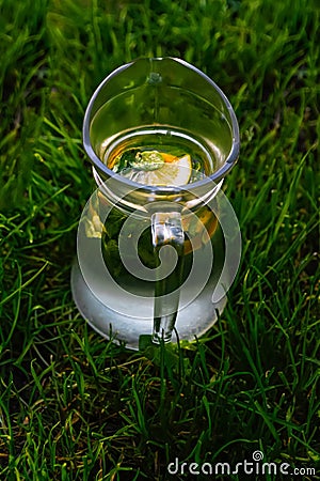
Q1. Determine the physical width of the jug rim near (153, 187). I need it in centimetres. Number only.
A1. 11

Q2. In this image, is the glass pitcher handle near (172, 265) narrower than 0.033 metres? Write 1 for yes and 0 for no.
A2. 1

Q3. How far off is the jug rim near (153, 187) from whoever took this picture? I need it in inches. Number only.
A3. 35

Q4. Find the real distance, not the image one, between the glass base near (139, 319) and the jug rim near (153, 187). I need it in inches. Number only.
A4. 5

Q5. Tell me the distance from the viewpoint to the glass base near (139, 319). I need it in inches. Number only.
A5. 39

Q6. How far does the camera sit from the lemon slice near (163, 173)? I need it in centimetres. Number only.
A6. 95

